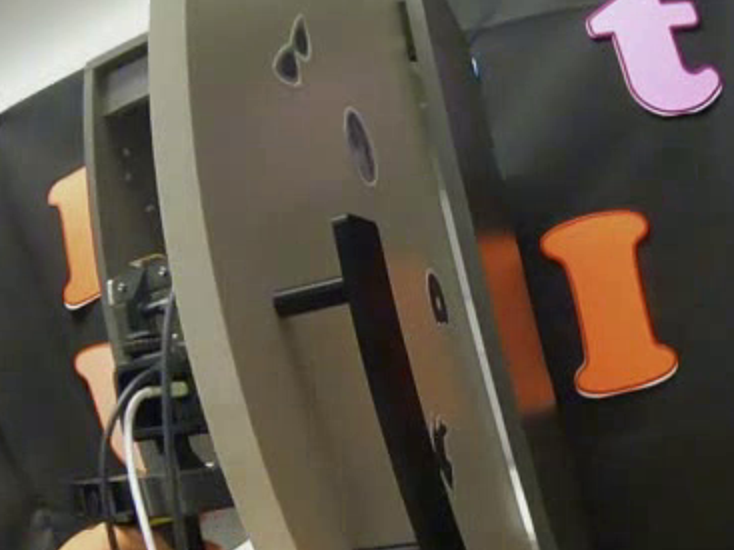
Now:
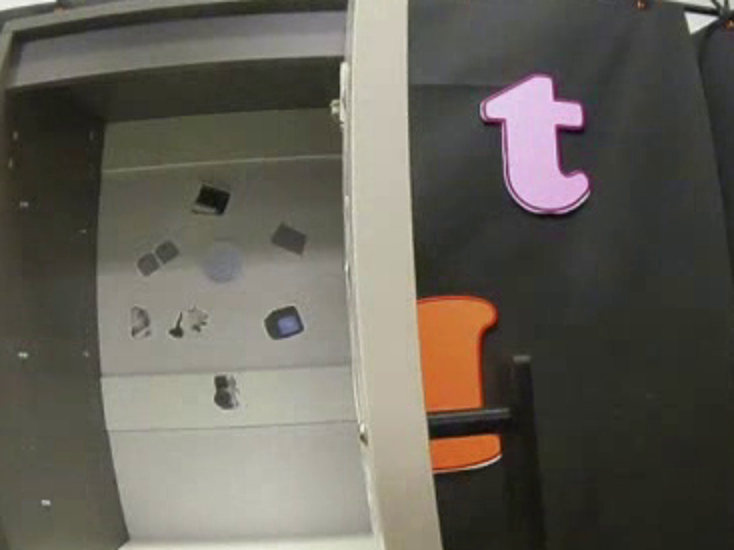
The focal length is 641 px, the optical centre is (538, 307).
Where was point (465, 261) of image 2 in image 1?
[607, 175]
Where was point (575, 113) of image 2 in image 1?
[686, 11]
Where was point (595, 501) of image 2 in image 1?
out of view
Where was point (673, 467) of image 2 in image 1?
out of view
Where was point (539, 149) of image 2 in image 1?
[656, 53]
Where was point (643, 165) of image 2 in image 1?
out of view
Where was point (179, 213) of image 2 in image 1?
hidden
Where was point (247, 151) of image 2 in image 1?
hidden
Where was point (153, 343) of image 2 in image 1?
hidden
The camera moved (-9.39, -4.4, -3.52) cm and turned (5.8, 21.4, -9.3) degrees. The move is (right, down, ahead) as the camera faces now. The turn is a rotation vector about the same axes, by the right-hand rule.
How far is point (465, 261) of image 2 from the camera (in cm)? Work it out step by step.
Same point in image 1: (607, 175)
Lens distortion: too large to triangulate
Estimated depth ≈ 80.4 cm
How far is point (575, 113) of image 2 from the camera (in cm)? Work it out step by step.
Same point in image 1: (686, 11)
Lens distortion: too large to triangulate
Estimated depth ≈ 88.0 cm
